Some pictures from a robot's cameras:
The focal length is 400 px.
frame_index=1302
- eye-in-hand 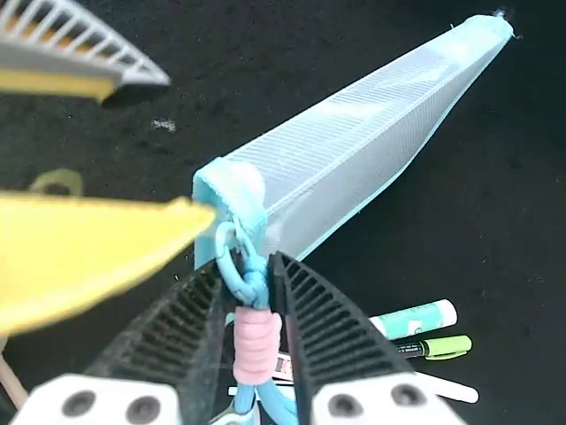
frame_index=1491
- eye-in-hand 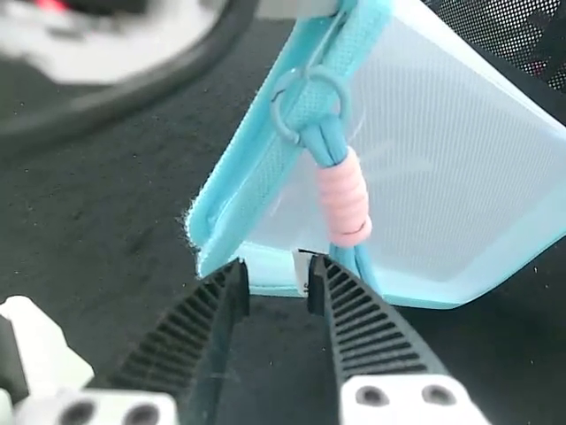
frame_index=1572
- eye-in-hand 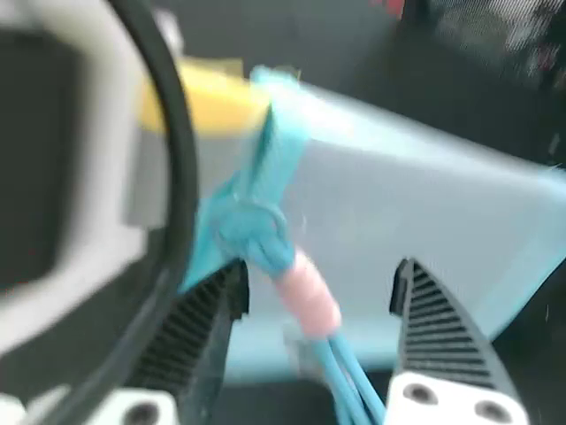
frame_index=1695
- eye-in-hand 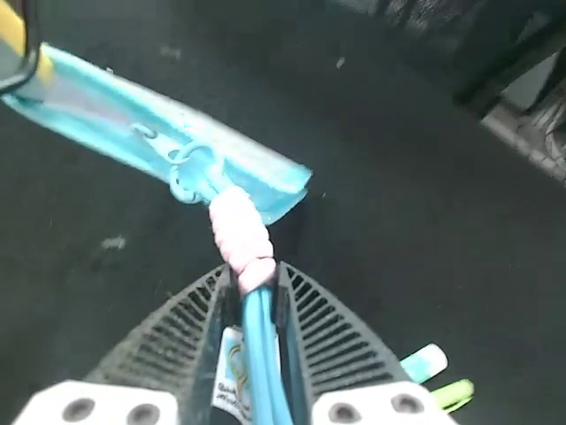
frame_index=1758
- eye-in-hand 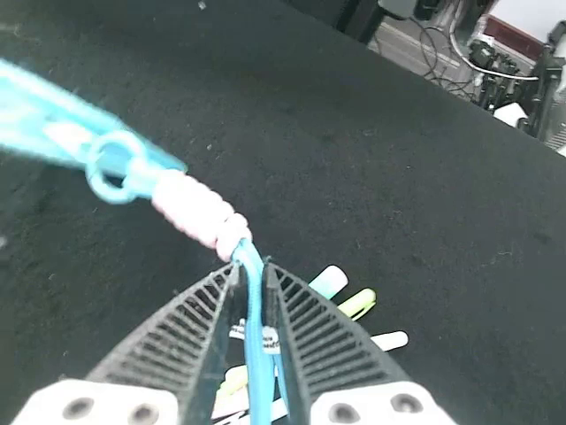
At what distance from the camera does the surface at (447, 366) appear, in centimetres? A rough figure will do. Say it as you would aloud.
thirty-two centimetres
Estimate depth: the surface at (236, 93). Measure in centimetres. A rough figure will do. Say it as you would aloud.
thirty-seven centimetres
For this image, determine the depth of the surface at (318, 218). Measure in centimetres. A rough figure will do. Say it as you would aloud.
thirty-four centimetres
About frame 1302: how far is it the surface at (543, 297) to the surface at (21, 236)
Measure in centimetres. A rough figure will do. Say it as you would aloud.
thirty-eight centimetres
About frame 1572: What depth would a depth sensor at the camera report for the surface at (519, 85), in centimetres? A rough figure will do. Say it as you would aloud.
forty centimetres
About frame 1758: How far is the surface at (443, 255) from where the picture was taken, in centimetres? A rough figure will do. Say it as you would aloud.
thirty-five centimetres
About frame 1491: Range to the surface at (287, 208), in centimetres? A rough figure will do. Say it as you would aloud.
seventeen centimetres
